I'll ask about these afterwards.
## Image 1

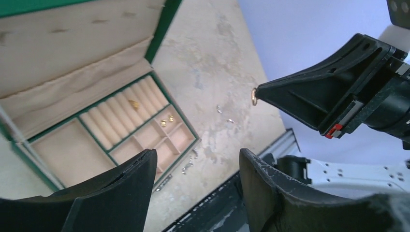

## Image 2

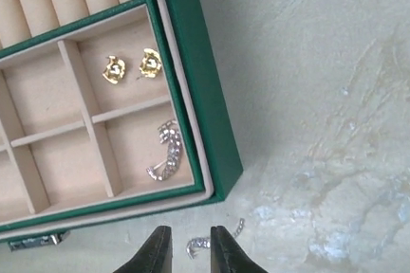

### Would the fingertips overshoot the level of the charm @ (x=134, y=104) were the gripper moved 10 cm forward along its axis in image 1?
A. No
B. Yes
A. No

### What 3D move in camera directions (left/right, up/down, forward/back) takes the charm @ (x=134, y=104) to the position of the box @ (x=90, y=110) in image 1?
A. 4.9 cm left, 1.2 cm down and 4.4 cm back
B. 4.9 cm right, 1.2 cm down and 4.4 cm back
A. 4.9 cm left, 1.2 cm down and 4.4 cm back

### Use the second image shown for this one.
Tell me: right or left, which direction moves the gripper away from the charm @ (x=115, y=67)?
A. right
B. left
A. right

